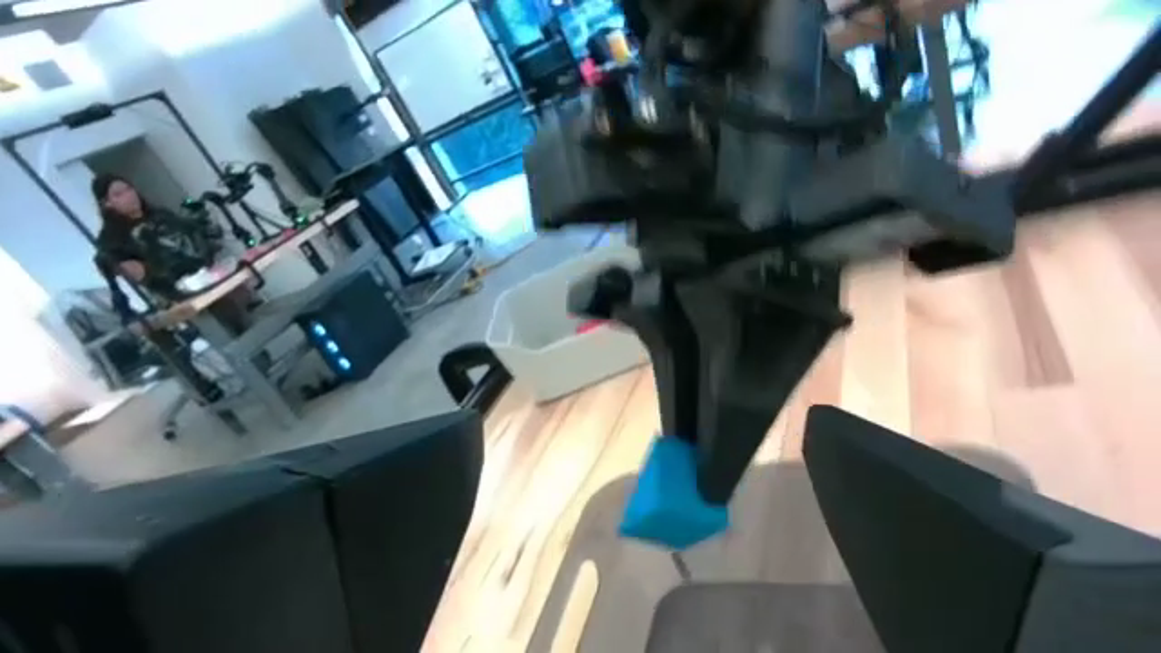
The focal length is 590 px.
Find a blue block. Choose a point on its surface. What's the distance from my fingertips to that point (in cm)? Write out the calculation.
Where the fingertips would meet: pixel (640, 435), depth ≈ 11.0 cm
Blue block: pixel (672, 519), depth ≈ 19.4 cm
Forward = object depth − fingertip depth = 19.4 − 11.0 = 8.4 cm
Right of the fingertips ≈ 1.8 cm
Down from the fingertips ≈ 4.3 cm
Distance = √(forward² + right² + down²) = √(8.4² + 1.8² + 4.3²) = 9.6 cm
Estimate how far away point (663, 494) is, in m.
0.195
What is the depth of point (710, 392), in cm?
19.8
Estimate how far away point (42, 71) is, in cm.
354.5
